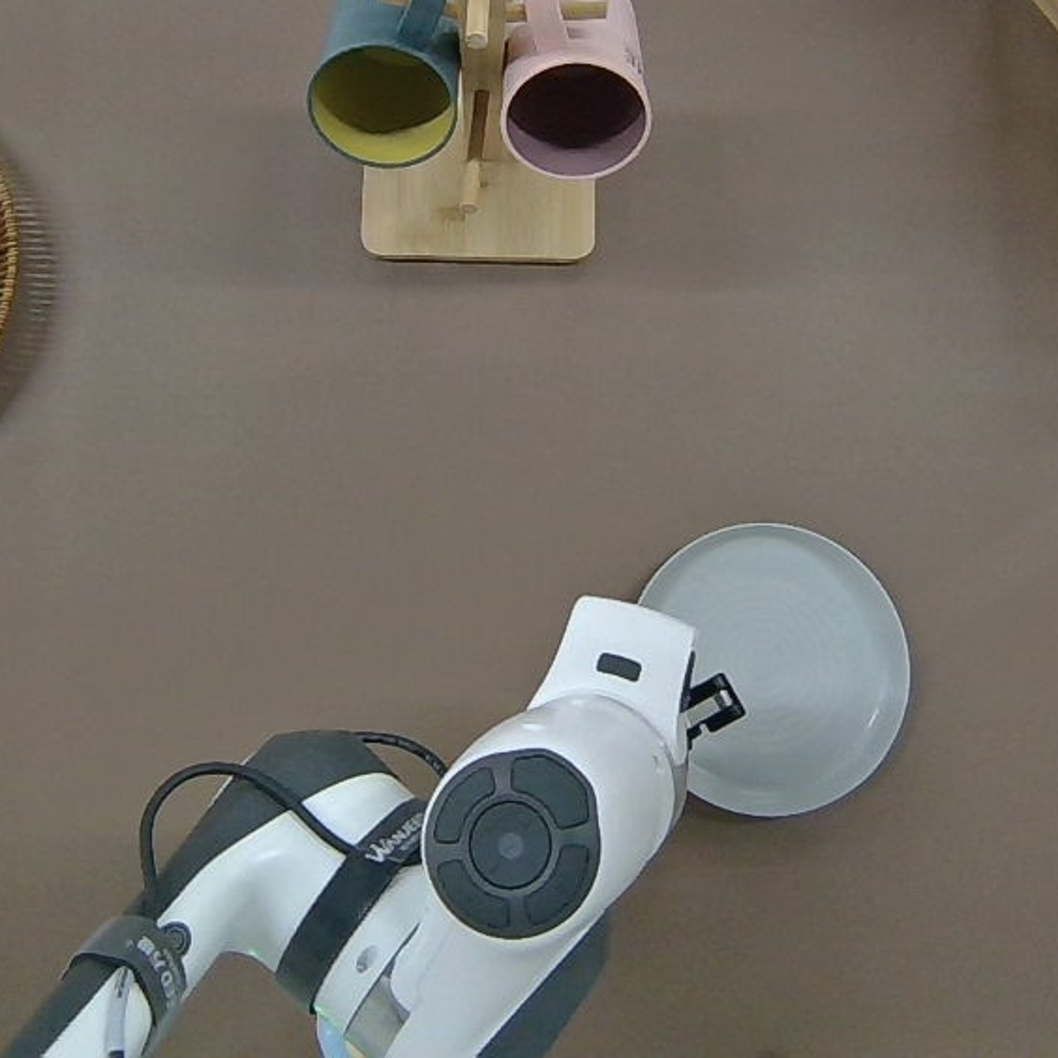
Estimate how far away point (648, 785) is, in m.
0.557
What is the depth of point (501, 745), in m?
0.520
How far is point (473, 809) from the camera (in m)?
0.502
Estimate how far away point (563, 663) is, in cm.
64.9
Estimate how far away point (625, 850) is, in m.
0.513
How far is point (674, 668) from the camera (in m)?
0.638
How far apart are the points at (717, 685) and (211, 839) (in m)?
0.308
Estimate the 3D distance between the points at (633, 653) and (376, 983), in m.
0.194
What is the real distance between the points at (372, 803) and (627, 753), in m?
0.115
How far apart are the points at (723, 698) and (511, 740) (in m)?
0.248
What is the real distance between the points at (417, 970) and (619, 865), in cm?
9.3
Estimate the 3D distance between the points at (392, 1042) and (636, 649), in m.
0.208
